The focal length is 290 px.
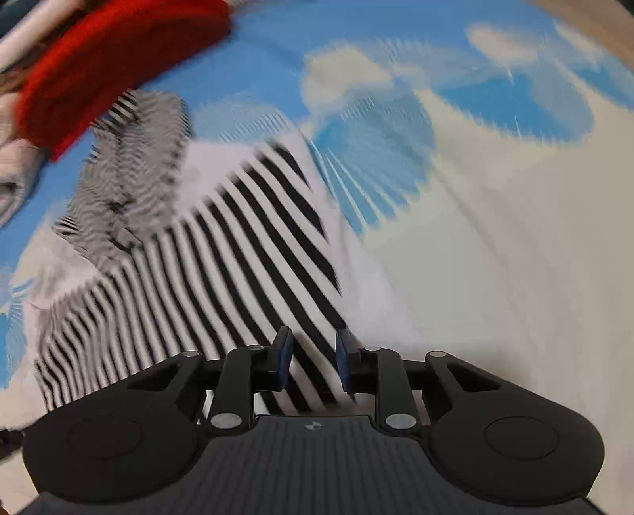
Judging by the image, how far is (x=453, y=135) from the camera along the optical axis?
0.25 m

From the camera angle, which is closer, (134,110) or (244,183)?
(244,183)

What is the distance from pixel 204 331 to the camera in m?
0.21

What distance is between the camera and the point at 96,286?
0.26 meters

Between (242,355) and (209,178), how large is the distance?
0.24 meters

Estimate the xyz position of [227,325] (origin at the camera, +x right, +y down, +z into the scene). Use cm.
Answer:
(-6.5, 4.3, 20.7)

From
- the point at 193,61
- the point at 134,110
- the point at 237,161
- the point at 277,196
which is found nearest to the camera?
the point at 277,196

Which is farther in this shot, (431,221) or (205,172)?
(205,172)

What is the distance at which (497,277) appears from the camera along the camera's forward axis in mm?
184

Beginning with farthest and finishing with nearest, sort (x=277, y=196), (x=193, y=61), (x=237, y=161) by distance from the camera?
(x=193, y=61), (x=237, y=161), (x=277, y=196)

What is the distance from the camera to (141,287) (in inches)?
9.66

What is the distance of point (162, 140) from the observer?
0.34 meters

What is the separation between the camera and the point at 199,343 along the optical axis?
20.6 centimetres

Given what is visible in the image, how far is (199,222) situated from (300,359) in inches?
6.28

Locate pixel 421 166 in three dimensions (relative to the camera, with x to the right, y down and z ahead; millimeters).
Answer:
(92, -88, 240)

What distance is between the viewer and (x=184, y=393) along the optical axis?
67 millimetres

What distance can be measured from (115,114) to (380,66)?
17.41 inches

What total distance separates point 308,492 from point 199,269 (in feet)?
0.73

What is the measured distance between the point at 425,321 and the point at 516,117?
261 mm

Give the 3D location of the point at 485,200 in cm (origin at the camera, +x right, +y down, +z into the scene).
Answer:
(13.9, -5.4, 21.2)

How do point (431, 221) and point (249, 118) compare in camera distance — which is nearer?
point (431, 221)

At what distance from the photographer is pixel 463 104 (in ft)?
0.88

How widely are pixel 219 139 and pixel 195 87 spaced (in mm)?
211
